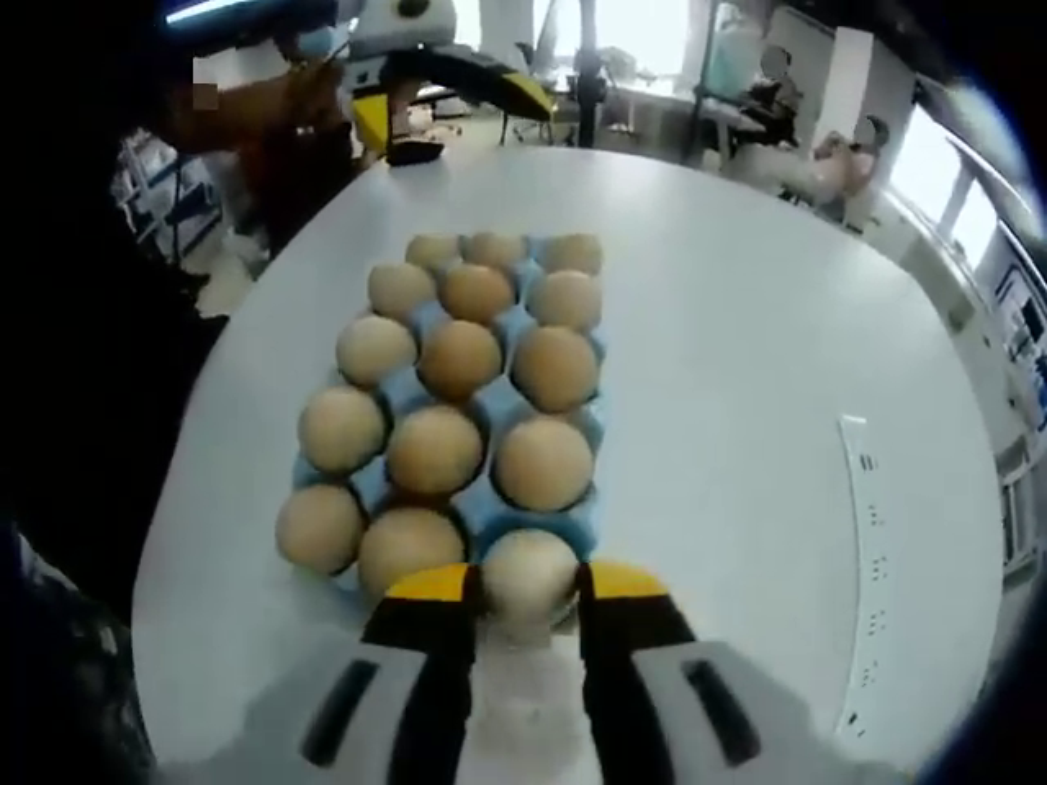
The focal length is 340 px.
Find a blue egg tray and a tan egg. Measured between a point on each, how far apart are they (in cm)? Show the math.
Blue egg tray: pixel (485, 514), depth: about 13.1 cm
Tan egg: pixel (543, 462), depth: about 12.8 cm
Offset in the image plane: about 3.2 cm
Depth offset = 13.1 - 12.8 = 0.3 cm
Total distance = sqrt(offset in the image plane^2 + depth offset^2) = sqrt(3.2^2 + 0.3^2) = 3.2 cm
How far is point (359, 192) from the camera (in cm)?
38.1
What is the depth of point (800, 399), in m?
0.20
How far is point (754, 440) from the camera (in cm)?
18.1
